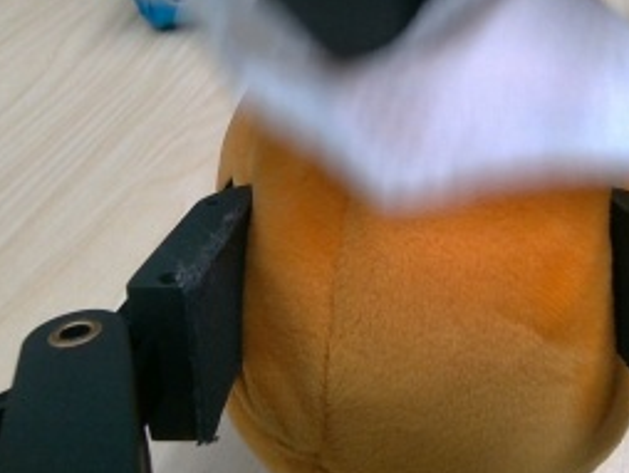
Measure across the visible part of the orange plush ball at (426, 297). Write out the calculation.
Physical size ≈ 5.6 cm
Edge pixels: (243, 297), (610, 297)
Size in pixels = 610 - 243 = 367 px
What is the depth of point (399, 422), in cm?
7.0
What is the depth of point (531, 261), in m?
0.07
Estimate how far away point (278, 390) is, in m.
0.07
